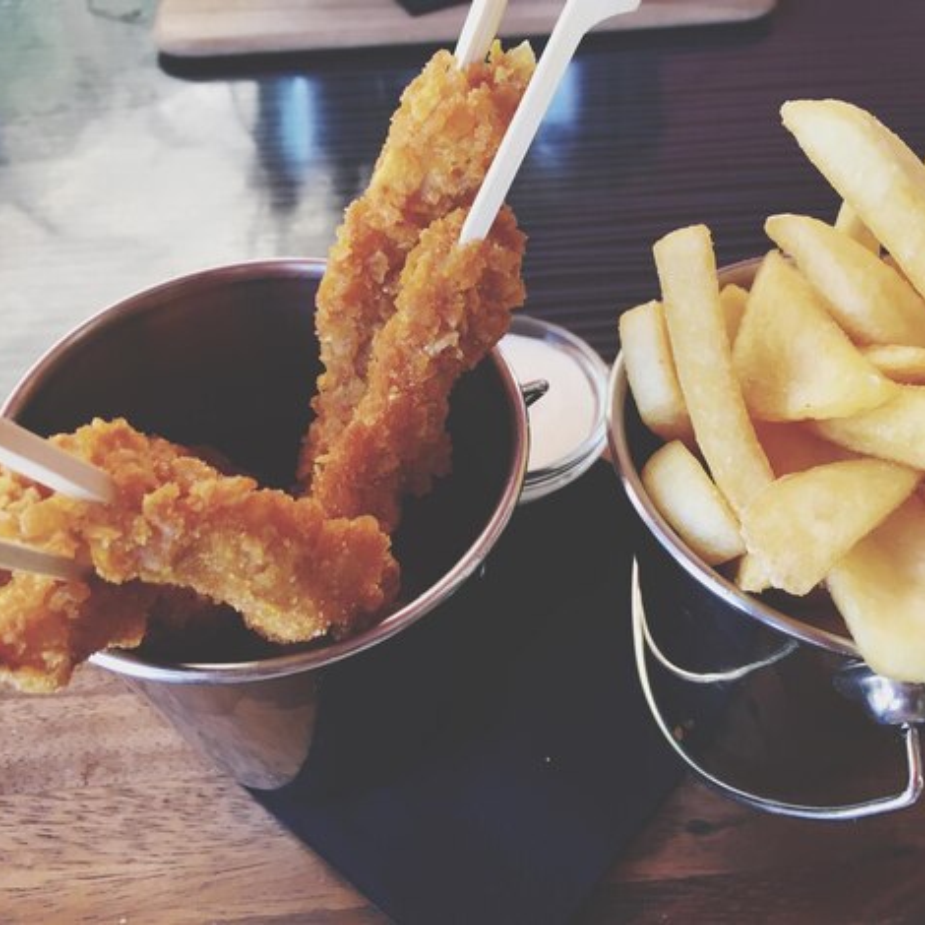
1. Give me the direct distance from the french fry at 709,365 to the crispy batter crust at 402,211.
6.3 cm
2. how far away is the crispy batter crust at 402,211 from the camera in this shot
26.2 cm
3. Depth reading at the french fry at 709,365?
25.5 cm
